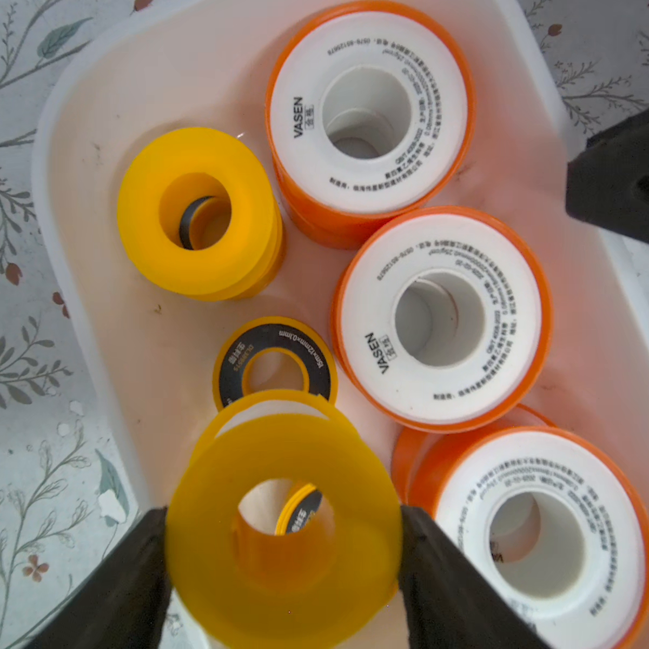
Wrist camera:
[request] Teleop check: in the wrist view, should I jog up or down to line up with the yellow roll at 194,163, and how far? Answer in cm.
[reply] Up 7.6 cm.
[request] Sideways move to line up with the yellow roll at 194,163, please. Answer in cm.
[reply] Left 3.7 cm.
[request] Does the TCP fall short of the yellow roll at 194,163 after 5 cm along its heading?
[reply] Yes.
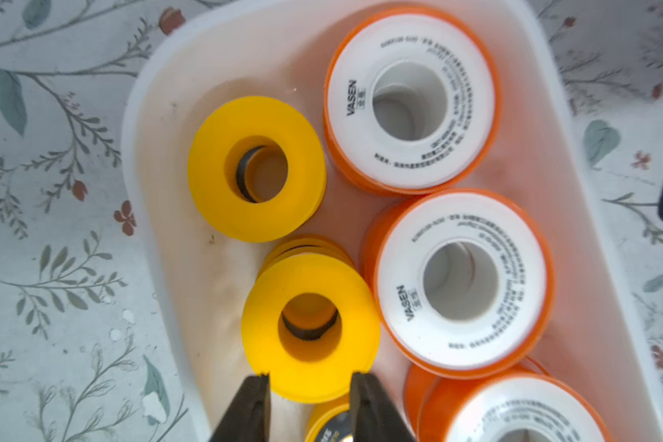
[request] Teleop check: in the wrist view, should I jog up or down to line up with the yellow roll at 256,121, and how far? Answer in cm.
[reply] Up 5.1 cm.
[request] Sideways move to line up with the yellow roll at 256,121, please. Answer in cm.
[reply] Left 2.6 cm.
[request] Does the TCP fall short of the yellow roll at 256,121 after 6 cm along its heading?
[reply] Yes.
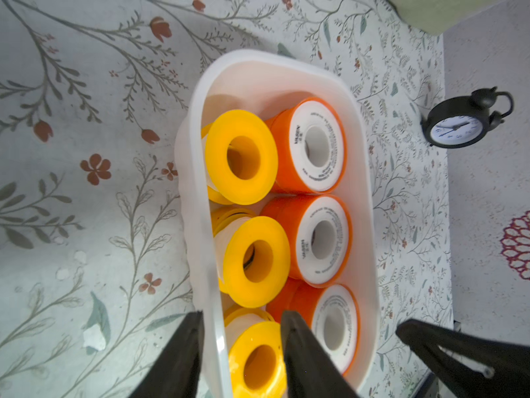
[request] Teleop check: in the wrist view, should I jog up or down to line up with the yellow roll at 238,143, and how far? Answer in cm.
[reply] Up 5.1 cm.
[request] Sideways move to line up with the orange sealing-tape roll at 306,129, please. Answer in cm.
[reply] Right 4.3 cm.
[request] Does the TCP fall short of the yellow roll at 238,143 after 20 cm along its heading?
[reply] No.
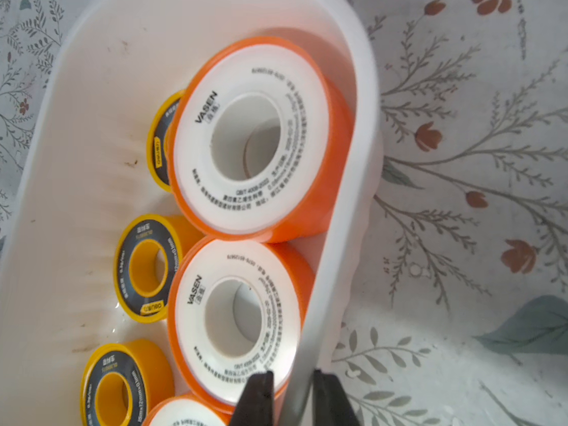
[request] Teleop check: in the wrist view, should I jog up or down to line up with the white plastic tub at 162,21, and how far? Answer in cm.
[reply] Up 8.6 cm.
[request] Sideways move to line up with the white plastic tub, please. Answer in cm.
[reply] Left 6.2 cm.
[request] Does the TCP fall short of the orange sealing-tape roll at 263,123 after 10 cm along its heading?
[reply] No.
